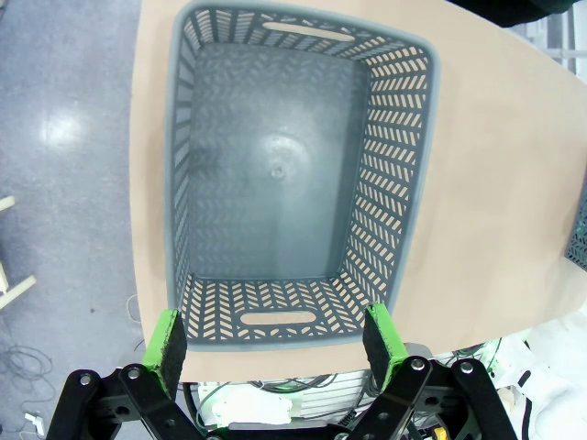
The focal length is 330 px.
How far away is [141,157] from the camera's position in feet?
1.114

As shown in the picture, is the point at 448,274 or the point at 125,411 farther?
the point at 448,274

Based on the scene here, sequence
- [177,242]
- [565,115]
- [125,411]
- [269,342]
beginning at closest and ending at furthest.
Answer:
[125,411], [177,242], [269,342], [565,115]

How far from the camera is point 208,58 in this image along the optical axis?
315 mm

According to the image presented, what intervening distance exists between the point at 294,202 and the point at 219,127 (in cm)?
12.4

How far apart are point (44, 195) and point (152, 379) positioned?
1395 mm

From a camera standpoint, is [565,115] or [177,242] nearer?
[177,242]

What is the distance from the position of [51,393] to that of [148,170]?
75.43 inches

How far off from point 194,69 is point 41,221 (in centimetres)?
124.9

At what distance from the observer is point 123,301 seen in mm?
1310

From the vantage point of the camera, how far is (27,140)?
0.986m

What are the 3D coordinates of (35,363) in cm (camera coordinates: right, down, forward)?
(-139.9, 76.5, 128.3)

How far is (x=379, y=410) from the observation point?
7.6 cm

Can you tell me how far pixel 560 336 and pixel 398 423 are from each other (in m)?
1.413

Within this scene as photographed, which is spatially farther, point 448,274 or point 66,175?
point 66,175

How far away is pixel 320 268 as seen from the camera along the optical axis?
17.20 inches

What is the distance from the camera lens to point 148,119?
328 mm

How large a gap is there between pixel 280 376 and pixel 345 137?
375mm

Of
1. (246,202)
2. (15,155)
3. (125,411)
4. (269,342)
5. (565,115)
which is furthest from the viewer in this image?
(15,155)

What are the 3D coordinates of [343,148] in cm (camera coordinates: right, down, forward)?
(5.9, -8.7, 38.6)

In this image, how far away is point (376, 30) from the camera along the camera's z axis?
23.1 centimetres

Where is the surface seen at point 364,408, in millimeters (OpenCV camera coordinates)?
(189, 496, 777)

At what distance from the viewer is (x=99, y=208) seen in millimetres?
1157
